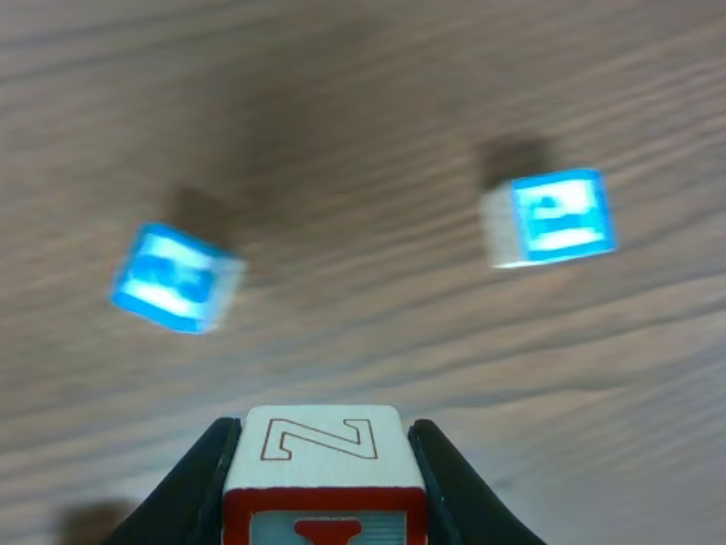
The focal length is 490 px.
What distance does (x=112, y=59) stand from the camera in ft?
0.620

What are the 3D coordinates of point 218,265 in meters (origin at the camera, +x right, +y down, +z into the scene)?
(-0.049, -0.002, 0.164)

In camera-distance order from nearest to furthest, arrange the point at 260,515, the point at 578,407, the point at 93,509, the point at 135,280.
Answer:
the point at 260,515, the point at 135,280, the point at 93,509, the point at 578,407

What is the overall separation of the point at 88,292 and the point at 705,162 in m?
0.259

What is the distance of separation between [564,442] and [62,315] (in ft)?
0.677

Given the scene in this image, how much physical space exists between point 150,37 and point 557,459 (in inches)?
9.32

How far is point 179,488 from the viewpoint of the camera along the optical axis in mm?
65

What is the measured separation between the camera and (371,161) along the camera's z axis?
200mm

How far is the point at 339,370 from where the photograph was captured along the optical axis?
195 millimetres

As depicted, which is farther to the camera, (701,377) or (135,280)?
(701,377)

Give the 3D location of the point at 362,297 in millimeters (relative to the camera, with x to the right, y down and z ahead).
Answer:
(-1, 10, 197)

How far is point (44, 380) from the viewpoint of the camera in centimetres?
18.1

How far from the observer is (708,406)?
212 millimetres

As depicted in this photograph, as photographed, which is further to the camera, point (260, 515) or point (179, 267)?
point (179, 267)

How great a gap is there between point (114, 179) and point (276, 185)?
64 mm

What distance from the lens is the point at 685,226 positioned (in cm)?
21.5

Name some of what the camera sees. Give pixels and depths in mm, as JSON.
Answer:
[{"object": "white block", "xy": [316, 439], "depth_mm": 84}]

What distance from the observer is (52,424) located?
7.10 inches
